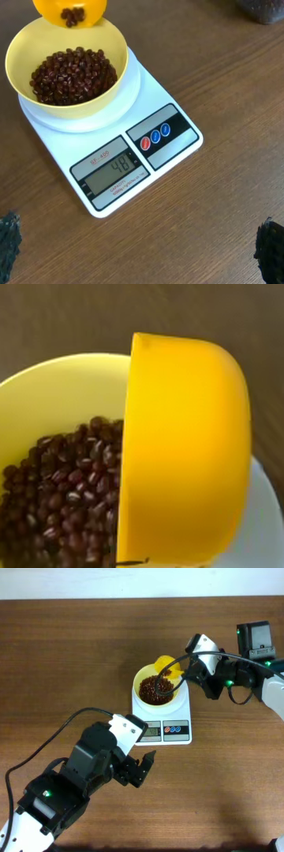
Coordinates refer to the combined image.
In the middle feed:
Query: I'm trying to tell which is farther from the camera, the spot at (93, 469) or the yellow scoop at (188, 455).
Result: the spot at (93, 469)
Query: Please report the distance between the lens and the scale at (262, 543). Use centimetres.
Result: Roughly 20.1 centimetres.
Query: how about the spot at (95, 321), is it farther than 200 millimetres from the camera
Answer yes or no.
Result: yes
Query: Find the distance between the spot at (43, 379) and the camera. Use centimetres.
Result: About 20.4 centimetres from the camera.
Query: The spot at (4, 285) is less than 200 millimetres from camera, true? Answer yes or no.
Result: no
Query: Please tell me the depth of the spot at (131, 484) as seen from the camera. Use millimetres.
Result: Estimated at 111 millimetres.
